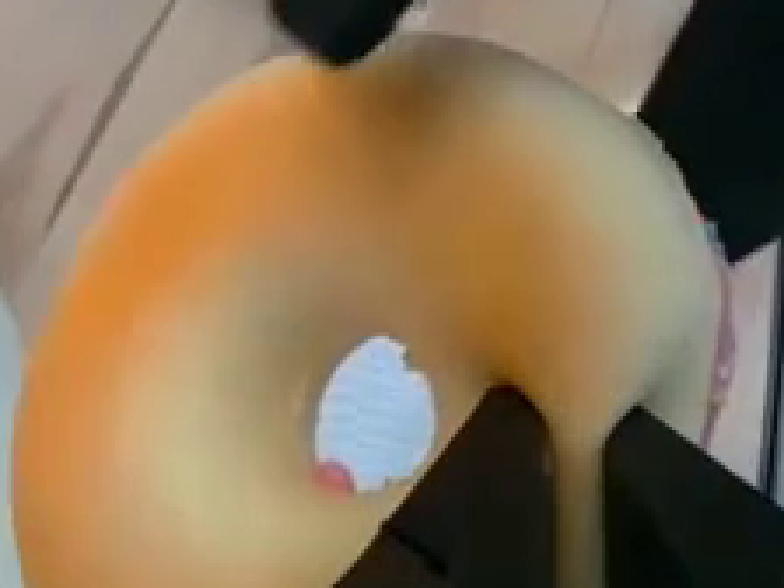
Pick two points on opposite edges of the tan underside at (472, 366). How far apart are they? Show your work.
Real size: about 7.0 cm
Opposite edges: (34, 342), (709, 380)
Size in the image = sqrt((709 - 34)^2 + (380 - 342)^2) = 676 px
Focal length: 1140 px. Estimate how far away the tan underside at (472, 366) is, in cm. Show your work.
Distance from the camera = focal length * real size / size in the image = 1140 * 7.0 / 676 = 11.8 cm
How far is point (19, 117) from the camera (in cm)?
27.7
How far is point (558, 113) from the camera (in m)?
0.113
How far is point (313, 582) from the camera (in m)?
0.106
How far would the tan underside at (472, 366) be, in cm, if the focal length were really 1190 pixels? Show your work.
Distance from the camera = focal length * real size / size in the image = 1190 * 7.0 / 676 = 12.3 cm
